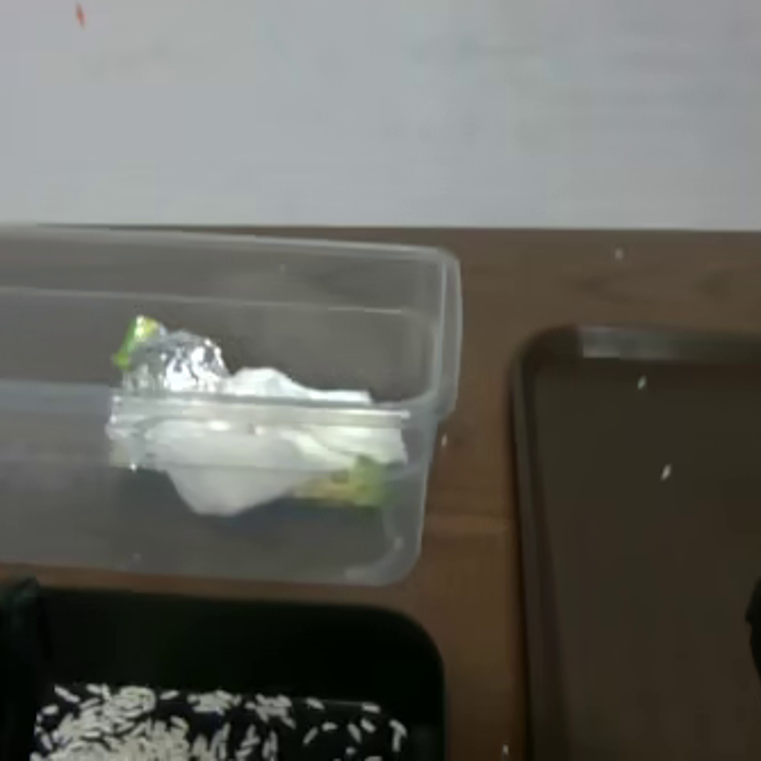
**Fingertips to the crumpled white paper napkin seen at [269, 447], what's the distance? Answer in centimeters.**
about 17.4cm

